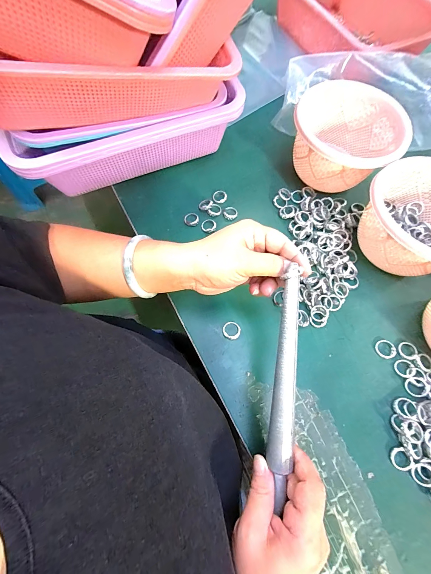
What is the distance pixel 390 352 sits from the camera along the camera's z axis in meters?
0.302

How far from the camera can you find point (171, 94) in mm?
283

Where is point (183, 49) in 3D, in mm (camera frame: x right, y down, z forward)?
(-32, -241, 249)

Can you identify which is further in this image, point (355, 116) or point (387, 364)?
point (355, 116)

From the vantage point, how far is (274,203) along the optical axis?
37.5 centimetres

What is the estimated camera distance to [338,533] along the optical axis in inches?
9.54

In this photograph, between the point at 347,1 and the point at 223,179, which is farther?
the point at 347,1

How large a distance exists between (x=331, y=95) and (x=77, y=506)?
0.515 m

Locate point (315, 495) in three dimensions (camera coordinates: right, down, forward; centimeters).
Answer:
(7.9, 16.5, 19.4)

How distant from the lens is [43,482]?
0.118 m

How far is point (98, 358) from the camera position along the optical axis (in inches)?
6.44

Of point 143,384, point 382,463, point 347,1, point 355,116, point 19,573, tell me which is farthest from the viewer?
point 347,1

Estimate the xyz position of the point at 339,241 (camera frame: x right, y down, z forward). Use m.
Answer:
(0.168, -0.061, 0.334)

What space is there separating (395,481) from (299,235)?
300mm

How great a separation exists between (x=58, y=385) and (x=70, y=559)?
78 millimetres

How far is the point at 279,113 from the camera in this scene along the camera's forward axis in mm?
404

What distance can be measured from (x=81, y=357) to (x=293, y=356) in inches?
6.70

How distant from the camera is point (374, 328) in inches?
12.47

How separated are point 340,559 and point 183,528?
19.4 centimetres

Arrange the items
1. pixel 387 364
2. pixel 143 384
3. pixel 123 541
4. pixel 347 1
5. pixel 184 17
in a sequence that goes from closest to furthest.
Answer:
1. pixel 123 541
2. pixel 143 384
3. pixel 184 17
4. pixel 387 364
5. pixel 347 1

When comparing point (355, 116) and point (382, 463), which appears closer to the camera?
point (382, 463)

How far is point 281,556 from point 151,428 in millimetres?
137

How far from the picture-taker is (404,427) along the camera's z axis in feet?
0.872
